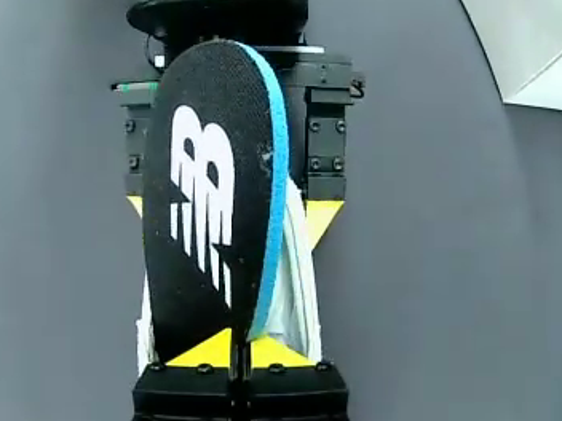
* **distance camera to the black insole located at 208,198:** 9.8 centimetres.
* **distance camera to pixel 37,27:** 26.6 centimetres.
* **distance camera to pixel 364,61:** 25.2 centimetres.
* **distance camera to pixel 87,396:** 20.7 centimetres.
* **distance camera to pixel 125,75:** 25.1 centimetres.
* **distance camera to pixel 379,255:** 22.7 centimetres.
